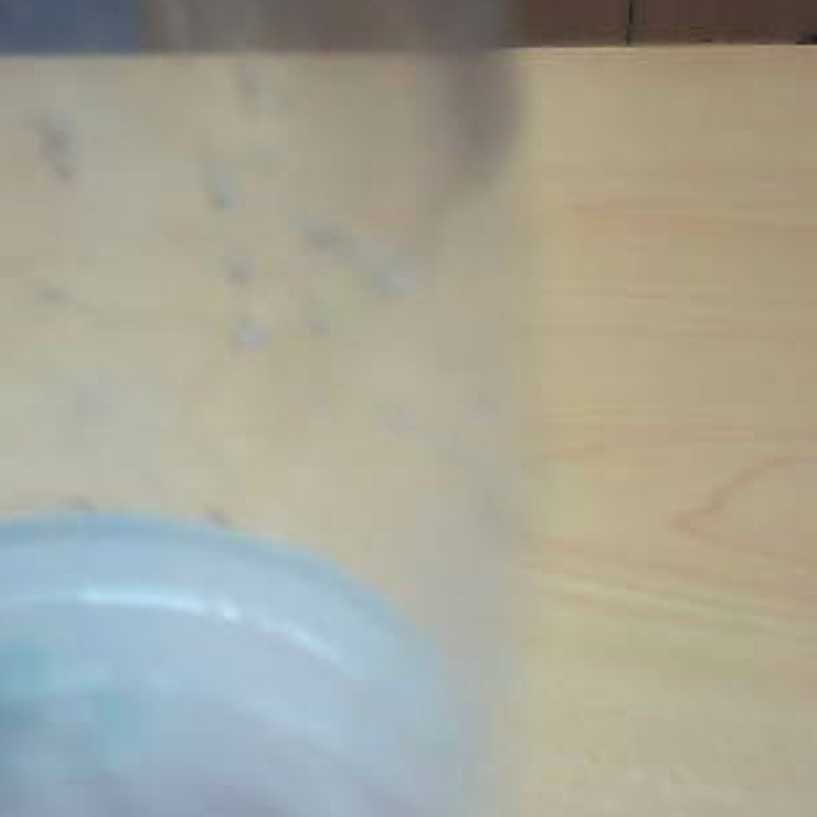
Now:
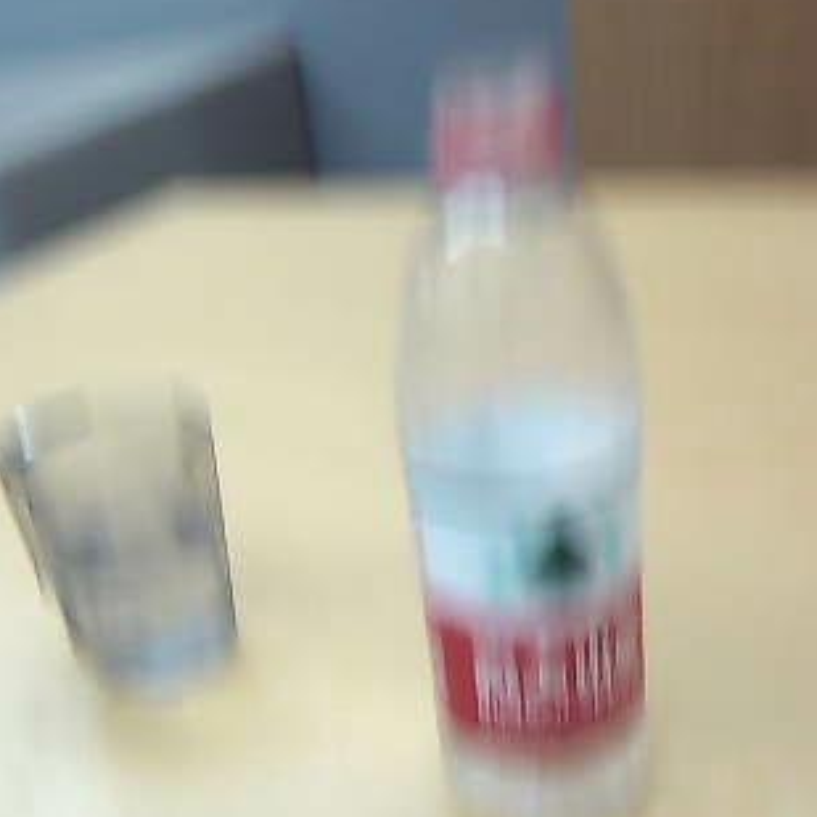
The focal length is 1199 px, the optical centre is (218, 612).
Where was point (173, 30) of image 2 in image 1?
out of view
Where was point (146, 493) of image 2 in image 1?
out of view
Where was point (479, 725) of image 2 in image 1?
out of view
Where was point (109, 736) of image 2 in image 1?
out of view
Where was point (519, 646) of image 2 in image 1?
out of view
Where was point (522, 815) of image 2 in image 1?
out of view
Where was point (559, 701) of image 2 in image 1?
out of view
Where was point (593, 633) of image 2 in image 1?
out of view
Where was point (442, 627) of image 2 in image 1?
out of view
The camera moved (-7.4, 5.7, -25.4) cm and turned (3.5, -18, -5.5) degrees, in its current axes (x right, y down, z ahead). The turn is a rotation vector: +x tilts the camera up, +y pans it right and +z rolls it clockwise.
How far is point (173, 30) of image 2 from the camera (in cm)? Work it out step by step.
Match in image 1: out of view, so can't triangulate
Depth: about 240.5 cm
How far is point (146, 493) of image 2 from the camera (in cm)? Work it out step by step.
Match in image 1: out of view, so can't triangulate
Depth: about 44.8 cm
